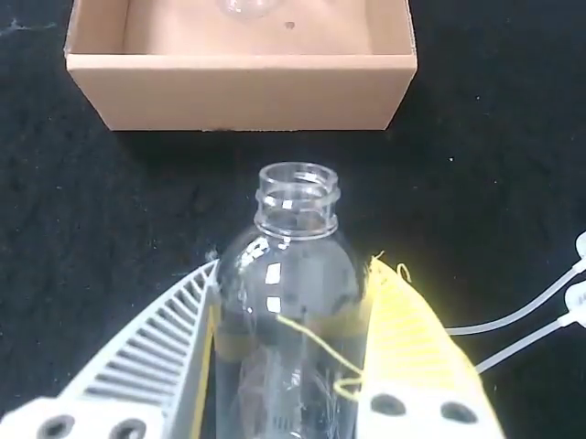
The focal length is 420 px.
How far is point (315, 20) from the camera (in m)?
0.283
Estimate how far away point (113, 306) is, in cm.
20.4
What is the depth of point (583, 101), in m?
0.263
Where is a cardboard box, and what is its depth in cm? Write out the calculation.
Position in the image: (240, 90)
Edges: (66, 65), (417, 65)
Size in the image = 417 - 66 = 351 px
True size ≈ 15.8 cm
Distance = focal length · true size / size in the image = 420 · 15.8 / 351 = 18.9 cm
